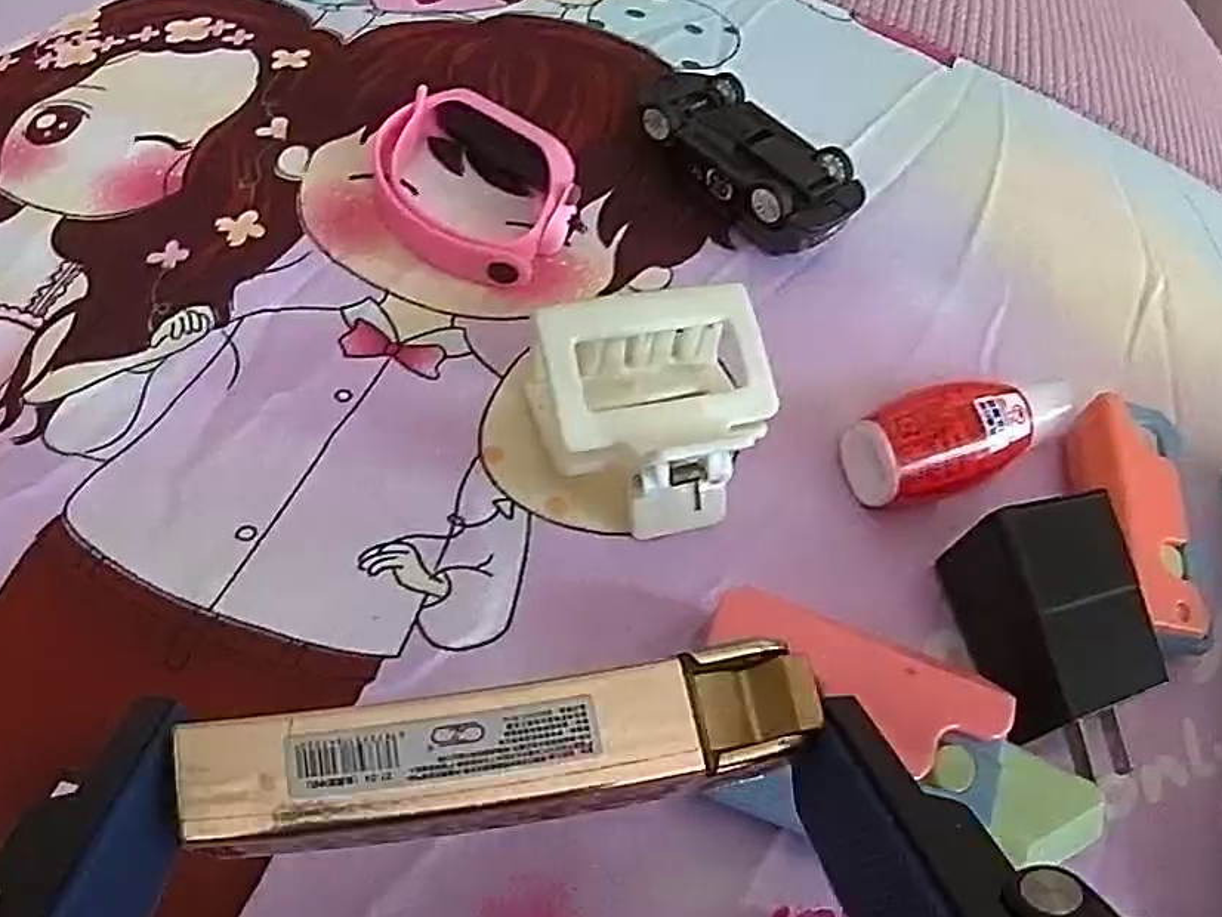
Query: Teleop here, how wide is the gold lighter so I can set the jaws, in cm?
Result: 1.6
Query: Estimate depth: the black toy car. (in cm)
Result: 22.9
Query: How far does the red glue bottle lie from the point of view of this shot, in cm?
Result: 19.4
